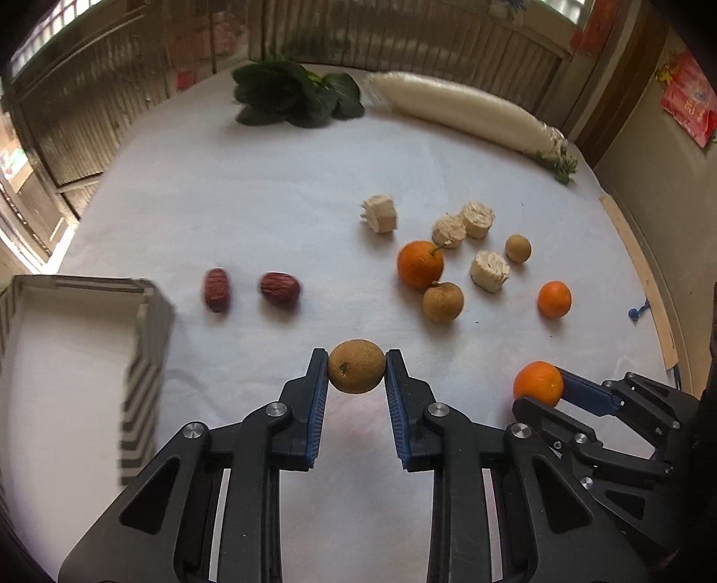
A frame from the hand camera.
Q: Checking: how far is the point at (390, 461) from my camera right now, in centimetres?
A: 13.4 cm
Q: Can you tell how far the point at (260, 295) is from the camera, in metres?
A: 0.172 m
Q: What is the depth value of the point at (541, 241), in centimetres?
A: 23.7 cm
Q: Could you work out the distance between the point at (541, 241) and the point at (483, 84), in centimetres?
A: 42.2 cm
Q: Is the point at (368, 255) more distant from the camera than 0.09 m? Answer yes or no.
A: yes
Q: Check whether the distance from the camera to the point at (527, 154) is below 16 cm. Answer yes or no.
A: no
